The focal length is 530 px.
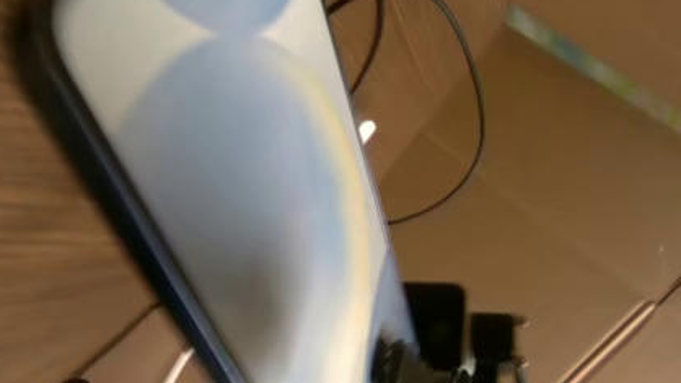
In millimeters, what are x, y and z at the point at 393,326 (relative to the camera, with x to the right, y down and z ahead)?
(15, 40, 159)

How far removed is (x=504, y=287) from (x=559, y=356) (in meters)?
0.13

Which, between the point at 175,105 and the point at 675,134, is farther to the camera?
the point at 675,134

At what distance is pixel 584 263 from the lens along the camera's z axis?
2.830 ft

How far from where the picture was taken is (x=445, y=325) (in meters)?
0.24

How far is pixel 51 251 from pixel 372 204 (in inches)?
8.74

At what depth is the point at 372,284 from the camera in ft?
0.47

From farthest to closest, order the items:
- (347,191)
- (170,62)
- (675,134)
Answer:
(675,134) → (347,191) → (170,62)

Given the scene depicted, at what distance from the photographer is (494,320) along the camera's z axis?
0.24 meters

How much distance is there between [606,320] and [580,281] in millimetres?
69

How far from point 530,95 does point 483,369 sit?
0.74 meters

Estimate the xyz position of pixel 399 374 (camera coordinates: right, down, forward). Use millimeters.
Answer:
(16, 51, 148)

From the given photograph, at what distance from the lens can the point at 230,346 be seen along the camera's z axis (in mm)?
85

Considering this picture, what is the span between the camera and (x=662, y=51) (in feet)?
2.23

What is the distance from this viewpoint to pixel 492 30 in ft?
2.80

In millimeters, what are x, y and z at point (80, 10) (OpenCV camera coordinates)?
(-30, -21, 59)

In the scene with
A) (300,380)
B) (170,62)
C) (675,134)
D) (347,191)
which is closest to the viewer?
(170,62)

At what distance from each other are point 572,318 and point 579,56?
404 mm

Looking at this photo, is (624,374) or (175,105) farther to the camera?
(624,374)

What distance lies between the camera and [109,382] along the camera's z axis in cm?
48.6

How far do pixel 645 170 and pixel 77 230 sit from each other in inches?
32.42

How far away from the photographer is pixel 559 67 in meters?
0.88
